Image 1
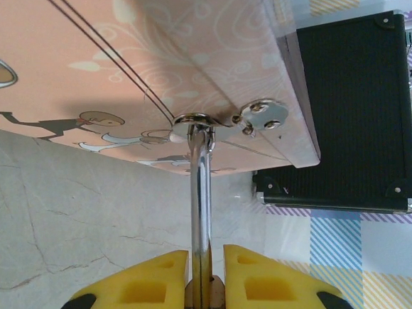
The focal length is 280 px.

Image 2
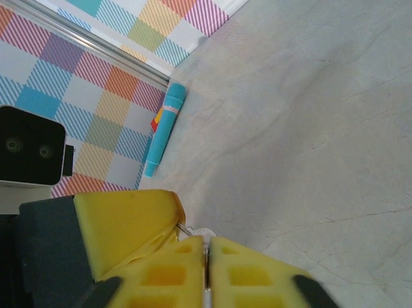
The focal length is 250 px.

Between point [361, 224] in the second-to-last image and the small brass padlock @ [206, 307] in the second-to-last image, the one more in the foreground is the small brass padlock @ [206, 307] in the second-to-last image.
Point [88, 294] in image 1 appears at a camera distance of six centimetres.
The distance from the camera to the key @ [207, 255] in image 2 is eight centimetres.
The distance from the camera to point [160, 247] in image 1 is twenty-one centimetres.
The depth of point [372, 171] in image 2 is twenty-one centimetres.
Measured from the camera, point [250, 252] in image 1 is eight centimetres away.
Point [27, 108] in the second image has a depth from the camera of sixty-three centimetres.
